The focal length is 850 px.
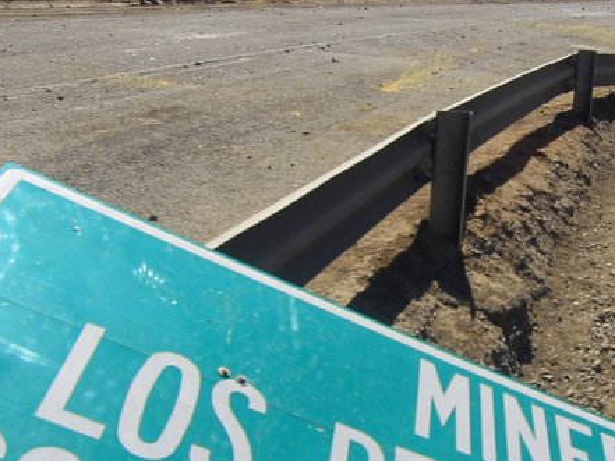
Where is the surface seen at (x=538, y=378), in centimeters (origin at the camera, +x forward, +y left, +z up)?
(434, -121, -78)

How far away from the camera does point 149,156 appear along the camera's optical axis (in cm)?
590

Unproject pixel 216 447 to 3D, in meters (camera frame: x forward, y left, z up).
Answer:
(1.84, 0.19, -0.46)

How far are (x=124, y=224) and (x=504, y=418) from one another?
3.78 ft

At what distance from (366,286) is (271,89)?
15.8 ft

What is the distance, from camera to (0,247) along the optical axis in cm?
199

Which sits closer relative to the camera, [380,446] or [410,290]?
[380,446]

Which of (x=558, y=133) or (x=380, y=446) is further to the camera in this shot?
(x=558, y=133)

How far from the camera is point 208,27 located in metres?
14.0

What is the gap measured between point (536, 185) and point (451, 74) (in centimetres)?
447

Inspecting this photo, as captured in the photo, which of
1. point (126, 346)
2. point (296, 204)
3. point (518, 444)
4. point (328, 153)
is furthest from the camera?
point (328, 153)

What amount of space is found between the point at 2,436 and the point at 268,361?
649 mm

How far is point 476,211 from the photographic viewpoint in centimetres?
538

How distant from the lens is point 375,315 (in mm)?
3965

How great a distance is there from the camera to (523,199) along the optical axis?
5.91 meters

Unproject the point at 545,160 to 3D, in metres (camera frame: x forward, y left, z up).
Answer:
(6.82, -1.97, 0.58)

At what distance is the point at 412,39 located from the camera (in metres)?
13.9

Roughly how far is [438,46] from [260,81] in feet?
16.7

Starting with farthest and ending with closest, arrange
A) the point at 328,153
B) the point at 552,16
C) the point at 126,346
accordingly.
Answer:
the point at 552,16
the point at 328,153
the point at 126,346

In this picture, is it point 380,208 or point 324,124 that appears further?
point 324,124

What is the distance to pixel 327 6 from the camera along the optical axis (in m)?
22.1

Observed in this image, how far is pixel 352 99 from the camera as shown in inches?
332

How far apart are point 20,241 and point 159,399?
500 mm
